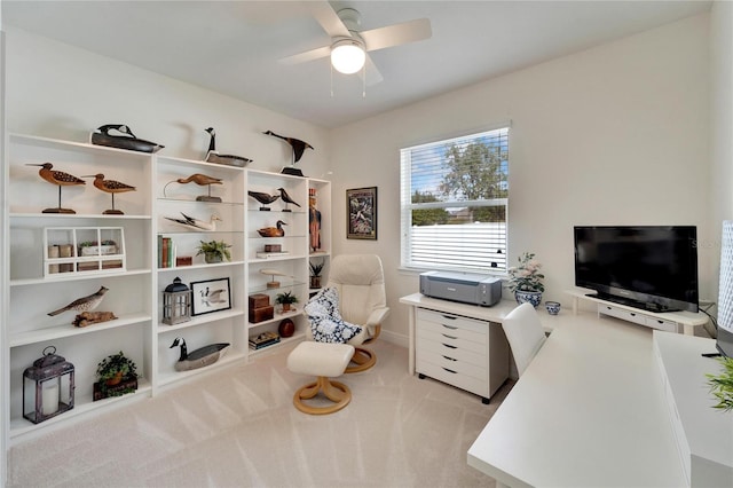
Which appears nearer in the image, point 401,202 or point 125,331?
point 125,331

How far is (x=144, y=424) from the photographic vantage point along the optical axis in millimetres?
2074

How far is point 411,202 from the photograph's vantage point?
11.0 feet

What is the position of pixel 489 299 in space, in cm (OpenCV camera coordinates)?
(98, 44, 238)

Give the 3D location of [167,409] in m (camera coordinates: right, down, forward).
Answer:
(-1.48, 1.24, 2.24)

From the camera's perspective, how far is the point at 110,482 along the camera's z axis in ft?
5.23

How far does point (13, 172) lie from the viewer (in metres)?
2.00

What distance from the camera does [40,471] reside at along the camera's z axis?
1.66 m

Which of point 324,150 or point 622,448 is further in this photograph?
point 324,150

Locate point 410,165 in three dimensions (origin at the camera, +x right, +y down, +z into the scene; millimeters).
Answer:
(493, -877, 3352)

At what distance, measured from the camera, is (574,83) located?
2.30 m

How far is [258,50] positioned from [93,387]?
2.84m

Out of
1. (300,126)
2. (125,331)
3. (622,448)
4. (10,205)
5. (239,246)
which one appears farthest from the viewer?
(300,126)

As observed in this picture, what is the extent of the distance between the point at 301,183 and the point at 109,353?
2355 mm

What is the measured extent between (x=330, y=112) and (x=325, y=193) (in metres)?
0.94

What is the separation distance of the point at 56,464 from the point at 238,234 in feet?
6.41

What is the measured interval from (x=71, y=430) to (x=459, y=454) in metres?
2.55

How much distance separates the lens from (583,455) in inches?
32.9

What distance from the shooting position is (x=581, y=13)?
1.84m

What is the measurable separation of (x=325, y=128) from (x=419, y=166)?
4.98ft

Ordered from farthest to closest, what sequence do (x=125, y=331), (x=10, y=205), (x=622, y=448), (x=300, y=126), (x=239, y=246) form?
1. (x=300, y=126)
2. (x=239, y=246)
3. (x=125, y=331)
4. (x=10, y=205)
5. (x=622, y=448)

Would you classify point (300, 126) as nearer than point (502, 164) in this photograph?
No

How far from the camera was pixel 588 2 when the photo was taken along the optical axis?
1.76 meters
